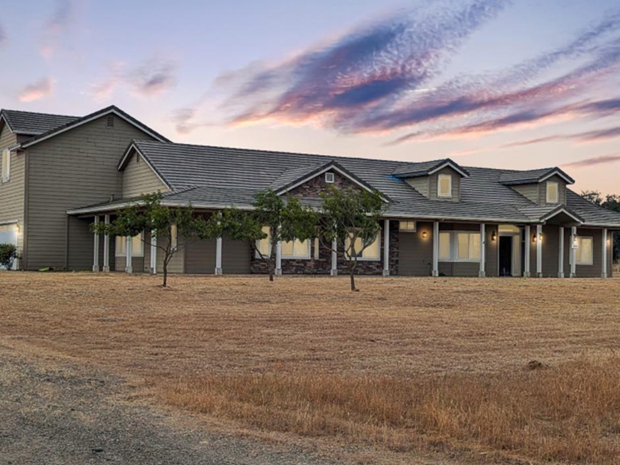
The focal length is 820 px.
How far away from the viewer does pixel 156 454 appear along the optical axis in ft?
22.4

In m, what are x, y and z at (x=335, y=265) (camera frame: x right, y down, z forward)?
(1.05, 1.36, 33.58)

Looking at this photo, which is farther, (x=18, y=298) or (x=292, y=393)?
(x=18, y=298)

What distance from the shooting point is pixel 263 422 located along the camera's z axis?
8159 mm

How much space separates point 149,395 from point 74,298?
1131cm

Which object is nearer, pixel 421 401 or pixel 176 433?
pixel 176 433

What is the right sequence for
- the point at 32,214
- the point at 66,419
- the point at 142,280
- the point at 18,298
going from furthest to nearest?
the point at 32,214
the point at 142,280
the point at 18,298
the point at 66,419

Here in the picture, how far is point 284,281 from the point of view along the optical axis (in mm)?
27351

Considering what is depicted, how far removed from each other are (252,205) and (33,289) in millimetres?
10282

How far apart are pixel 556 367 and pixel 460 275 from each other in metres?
25.8

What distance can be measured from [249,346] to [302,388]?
13.2 ft

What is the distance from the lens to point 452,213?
36.2 meters

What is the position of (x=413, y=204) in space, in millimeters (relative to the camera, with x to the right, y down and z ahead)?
(4601, -1255, 36681)

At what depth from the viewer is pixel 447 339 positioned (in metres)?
15.2

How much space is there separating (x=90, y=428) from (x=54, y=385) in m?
2.28

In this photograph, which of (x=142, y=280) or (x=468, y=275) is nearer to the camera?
(x=142, y=280)

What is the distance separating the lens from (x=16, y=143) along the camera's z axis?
115 feet

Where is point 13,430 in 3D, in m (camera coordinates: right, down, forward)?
(-2.70, 1.81, 7.48)

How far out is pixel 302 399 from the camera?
30.3ft

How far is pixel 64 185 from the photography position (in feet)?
114

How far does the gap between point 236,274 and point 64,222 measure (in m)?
8.46

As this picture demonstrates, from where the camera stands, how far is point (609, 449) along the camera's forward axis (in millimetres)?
7608

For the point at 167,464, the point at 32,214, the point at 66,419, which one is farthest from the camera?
the point at 32,214
